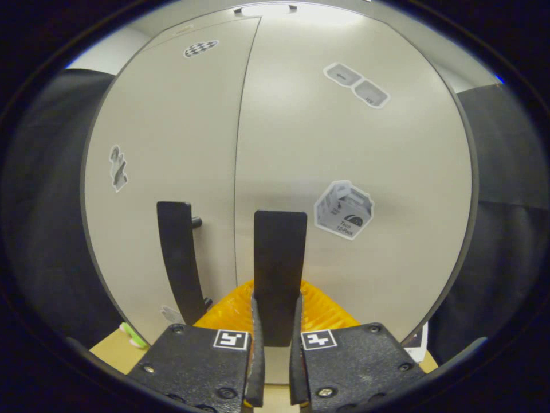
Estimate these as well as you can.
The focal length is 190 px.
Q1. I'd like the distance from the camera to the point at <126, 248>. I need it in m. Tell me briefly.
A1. 0.165 metres.

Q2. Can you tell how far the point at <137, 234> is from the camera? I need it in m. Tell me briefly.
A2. Looks like 0.160 metres.

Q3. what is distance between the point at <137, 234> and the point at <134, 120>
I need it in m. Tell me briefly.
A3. Approximately 0.149 metres.

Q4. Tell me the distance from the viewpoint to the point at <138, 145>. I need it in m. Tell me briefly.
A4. It's 0.147 metres away.

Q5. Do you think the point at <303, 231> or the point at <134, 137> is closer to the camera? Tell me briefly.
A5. The point at <303, 231>.

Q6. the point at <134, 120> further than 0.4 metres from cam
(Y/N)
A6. N

